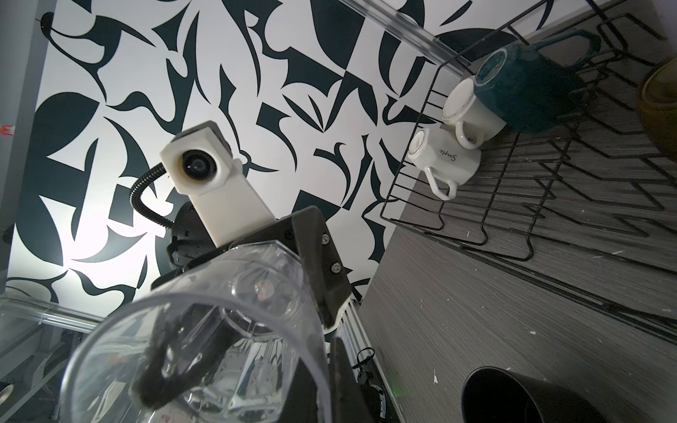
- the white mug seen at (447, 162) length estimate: 123 mm
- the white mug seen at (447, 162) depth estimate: 425 mm
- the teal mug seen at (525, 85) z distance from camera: 300 mm
